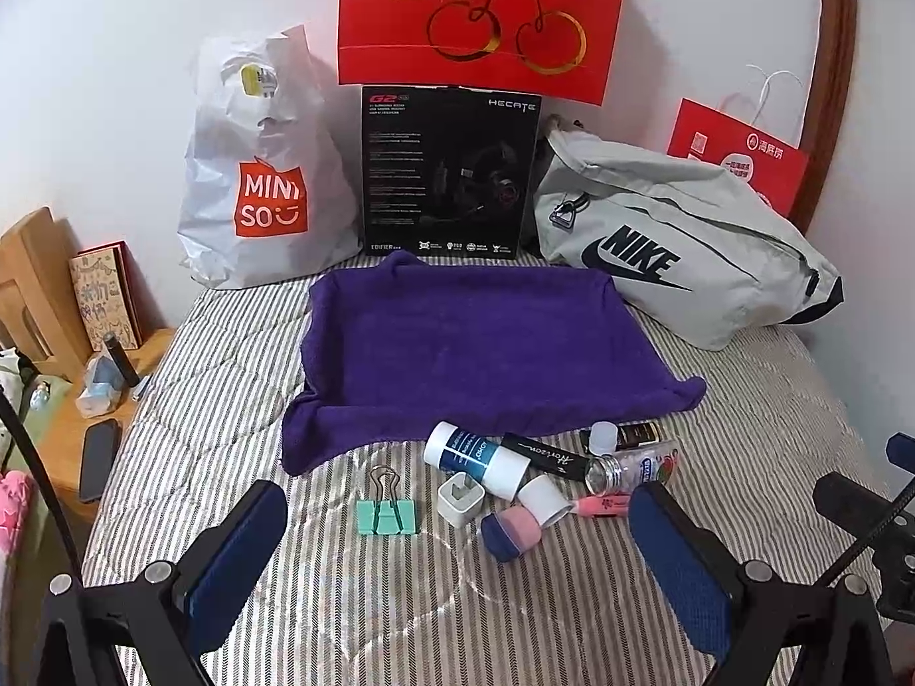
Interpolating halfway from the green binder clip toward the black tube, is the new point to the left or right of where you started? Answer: right
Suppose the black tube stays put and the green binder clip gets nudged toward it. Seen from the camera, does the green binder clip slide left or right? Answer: right
